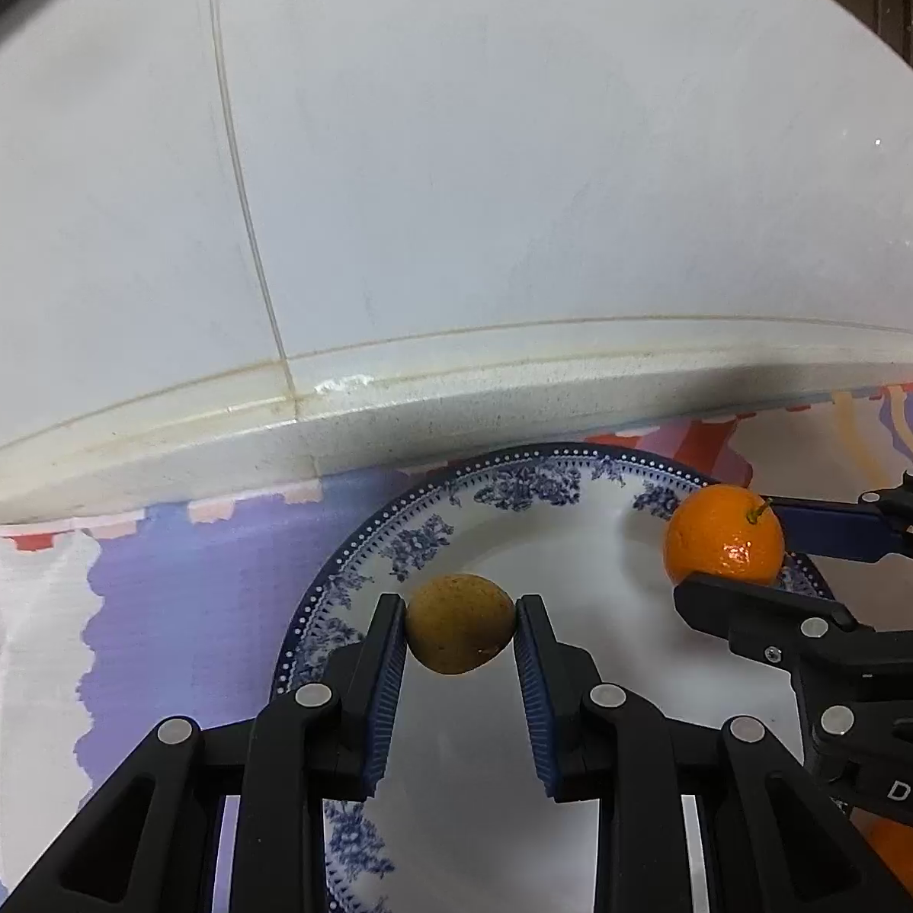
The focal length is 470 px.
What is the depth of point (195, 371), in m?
0.157
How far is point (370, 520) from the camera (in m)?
0.176
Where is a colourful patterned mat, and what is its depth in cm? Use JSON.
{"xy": [175, 581], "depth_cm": 16.7}
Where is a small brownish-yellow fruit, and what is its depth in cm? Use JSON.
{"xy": [459, 631], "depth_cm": 10.3}
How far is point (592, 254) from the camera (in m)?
0.157
